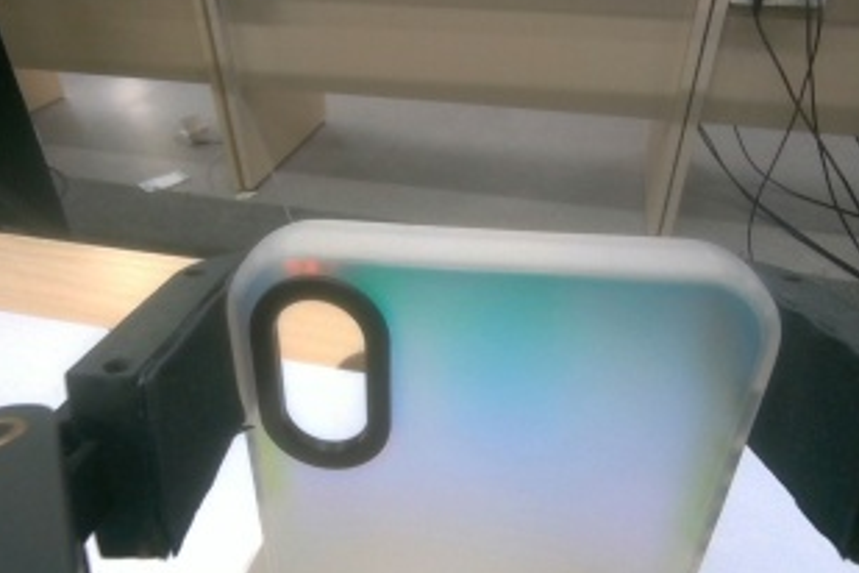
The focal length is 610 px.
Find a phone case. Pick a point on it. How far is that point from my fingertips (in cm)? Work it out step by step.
Where the fingertips would meet: pixel (473, 280), depth ≈ 11.2 cm
Phone case: pixel (574, 349), depth ≈ 7.8 cm
Forward = object depth - fingertip depth = 7.8 - 11.2 = -3.4 cm
Right of the fingertips ≈ 1.0 cm
Down from the fingertips ≈ 0.7 cm
Total distance = sqrt(forward^2 + right^2 + down^2) = sqrt((-3.4)^2 + 1.0^2 + 0.7^2) = 3.6 cm
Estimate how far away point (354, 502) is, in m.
0.091
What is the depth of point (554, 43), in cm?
139.6
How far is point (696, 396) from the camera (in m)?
0.080
